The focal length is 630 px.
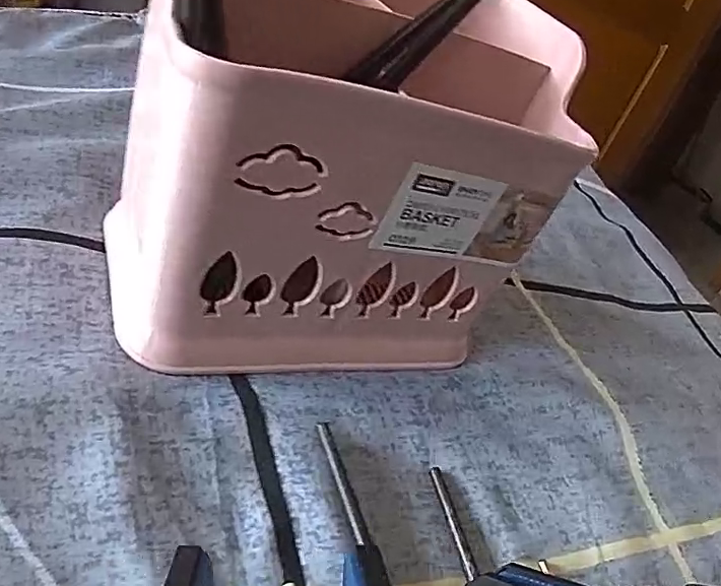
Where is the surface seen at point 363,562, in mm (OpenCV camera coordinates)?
(1, 50, 109)

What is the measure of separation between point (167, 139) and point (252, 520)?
112 millimetres

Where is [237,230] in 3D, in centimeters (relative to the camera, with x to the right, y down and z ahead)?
(-3.6, -1.9, 18.0)

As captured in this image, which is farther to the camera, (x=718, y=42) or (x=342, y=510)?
(x=718, y=42)

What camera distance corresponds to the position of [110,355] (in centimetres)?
19.5

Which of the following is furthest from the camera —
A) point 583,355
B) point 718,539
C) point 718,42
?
point 718,42

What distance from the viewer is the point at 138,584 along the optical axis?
0.463 ft

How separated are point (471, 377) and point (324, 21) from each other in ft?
0.498

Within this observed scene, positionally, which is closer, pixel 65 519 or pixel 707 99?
pixel 65 519

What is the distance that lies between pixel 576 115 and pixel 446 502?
5.500 feet

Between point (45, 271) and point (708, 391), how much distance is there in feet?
1.171

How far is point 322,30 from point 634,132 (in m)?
1.848

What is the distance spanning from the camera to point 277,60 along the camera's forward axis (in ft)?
0.624

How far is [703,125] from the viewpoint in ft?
9.858

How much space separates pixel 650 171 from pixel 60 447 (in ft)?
11.207

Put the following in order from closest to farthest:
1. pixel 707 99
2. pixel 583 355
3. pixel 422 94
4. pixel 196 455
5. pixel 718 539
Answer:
pixel 196 455 < pixel 422 94 < pixel 718 539 < pixel 583 355 < pixel 707 99

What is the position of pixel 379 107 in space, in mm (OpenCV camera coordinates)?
(6, -50, 164)

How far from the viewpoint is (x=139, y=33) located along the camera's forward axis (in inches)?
16.68

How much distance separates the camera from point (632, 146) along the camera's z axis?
5.907 feet

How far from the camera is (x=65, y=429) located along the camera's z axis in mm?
167

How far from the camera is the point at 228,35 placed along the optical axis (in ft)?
0.586

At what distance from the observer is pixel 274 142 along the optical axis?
0.163 m

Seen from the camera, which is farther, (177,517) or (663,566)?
(663,566)
